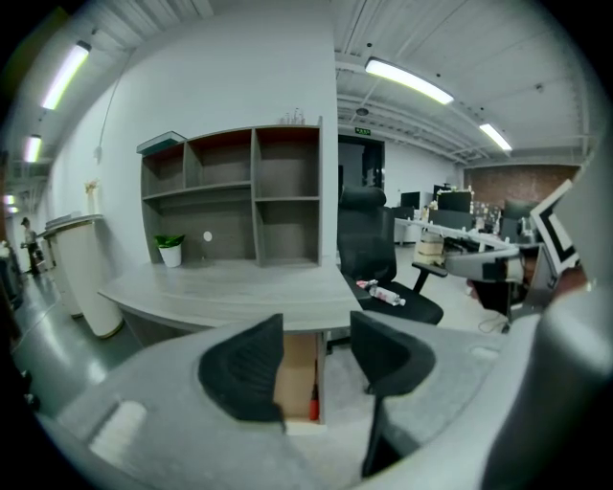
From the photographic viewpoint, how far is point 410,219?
7.874 ft

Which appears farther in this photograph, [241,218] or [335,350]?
[335,350]

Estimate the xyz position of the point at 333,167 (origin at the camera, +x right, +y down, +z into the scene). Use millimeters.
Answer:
(101, -346, 611)

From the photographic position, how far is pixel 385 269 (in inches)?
37.80

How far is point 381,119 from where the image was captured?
2.15 meters

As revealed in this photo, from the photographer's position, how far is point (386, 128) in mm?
2439

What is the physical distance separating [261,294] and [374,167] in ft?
12.16

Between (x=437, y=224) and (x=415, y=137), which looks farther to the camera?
(x=415, y=137)

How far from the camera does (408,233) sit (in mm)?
3278

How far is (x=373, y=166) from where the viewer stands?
3.10 m

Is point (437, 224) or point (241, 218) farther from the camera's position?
point (437, 224)

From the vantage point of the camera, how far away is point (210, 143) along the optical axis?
0.47m

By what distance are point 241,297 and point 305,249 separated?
1.257 feet

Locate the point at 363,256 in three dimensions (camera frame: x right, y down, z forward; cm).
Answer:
(34.5, 9.6, 92.7)

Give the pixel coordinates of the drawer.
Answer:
(295, 375)

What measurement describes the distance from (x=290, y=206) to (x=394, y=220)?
0.80 meters

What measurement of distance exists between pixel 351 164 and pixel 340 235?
10.510ft

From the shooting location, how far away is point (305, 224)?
2.188 ft

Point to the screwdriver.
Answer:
(313, 410)
